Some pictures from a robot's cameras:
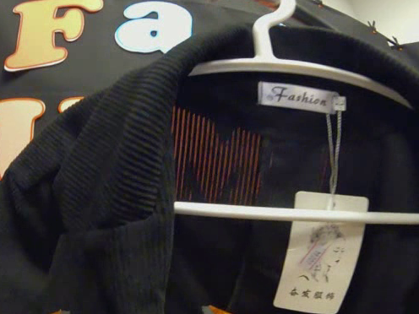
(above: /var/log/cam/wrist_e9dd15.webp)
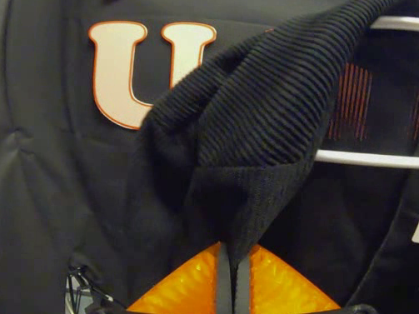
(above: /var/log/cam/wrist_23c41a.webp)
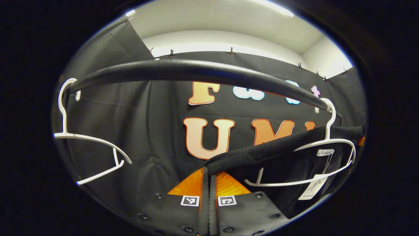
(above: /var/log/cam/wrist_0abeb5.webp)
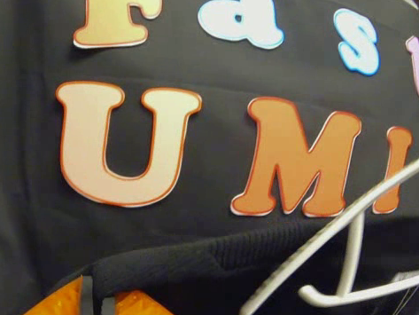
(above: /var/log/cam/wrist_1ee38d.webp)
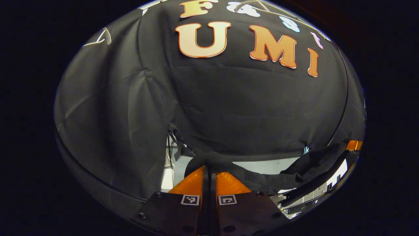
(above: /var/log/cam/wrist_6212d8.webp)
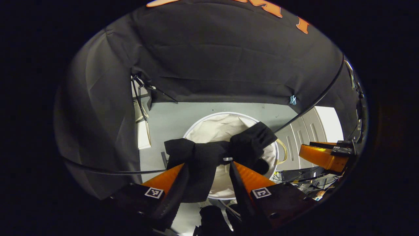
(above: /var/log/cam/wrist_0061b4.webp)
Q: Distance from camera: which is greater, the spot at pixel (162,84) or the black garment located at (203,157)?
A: spot at pixel (162,84)
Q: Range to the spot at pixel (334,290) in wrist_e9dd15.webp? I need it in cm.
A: 15.0
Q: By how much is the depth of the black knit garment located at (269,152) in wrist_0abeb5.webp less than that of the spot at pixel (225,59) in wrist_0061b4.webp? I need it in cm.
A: 47.2
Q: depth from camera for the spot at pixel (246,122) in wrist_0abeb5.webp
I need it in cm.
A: 67.0
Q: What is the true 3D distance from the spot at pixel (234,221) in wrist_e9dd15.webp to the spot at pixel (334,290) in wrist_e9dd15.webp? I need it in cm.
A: 9.2
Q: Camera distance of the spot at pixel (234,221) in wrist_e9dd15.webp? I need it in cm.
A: 16.7
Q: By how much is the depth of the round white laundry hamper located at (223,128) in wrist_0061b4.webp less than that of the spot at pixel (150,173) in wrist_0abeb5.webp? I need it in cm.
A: 8.4
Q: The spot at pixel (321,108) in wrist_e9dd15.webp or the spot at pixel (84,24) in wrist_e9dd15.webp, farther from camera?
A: spot at pixel (84,24) in wrist_e9dd15.webp
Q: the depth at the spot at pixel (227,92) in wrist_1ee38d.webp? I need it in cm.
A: 67.8
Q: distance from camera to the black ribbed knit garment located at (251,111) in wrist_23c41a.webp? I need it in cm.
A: 12.9
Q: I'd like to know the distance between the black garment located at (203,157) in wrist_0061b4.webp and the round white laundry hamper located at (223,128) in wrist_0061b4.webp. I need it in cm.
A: 25.4
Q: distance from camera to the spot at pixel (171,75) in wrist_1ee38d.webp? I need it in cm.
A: 64.9
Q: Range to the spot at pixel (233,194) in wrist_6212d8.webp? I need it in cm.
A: 6.8
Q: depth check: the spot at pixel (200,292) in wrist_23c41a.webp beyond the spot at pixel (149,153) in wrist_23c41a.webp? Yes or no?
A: No
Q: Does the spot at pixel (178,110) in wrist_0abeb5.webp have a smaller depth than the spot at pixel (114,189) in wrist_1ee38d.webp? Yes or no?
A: No
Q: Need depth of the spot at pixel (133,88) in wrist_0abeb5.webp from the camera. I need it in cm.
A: 53.7
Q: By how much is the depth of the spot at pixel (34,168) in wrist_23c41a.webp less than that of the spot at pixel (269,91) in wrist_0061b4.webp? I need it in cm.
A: 22.6
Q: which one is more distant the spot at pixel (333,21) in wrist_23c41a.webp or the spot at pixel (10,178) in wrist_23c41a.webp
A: spot at pixel (10,178) in wrist_23c41a.webp
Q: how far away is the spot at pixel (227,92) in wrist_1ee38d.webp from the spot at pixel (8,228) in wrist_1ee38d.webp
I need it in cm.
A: 71.7
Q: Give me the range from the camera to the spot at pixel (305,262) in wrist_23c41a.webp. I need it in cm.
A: 18.1
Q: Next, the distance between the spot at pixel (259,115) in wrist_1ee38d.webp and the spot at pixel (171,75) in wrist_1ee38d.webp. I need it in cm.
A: 24.2
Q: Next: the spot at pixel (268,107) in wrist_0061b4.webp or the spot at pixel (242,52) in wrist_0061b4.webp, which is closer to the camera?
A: spot at pixel (242,52) in wrist_0061b4.webp
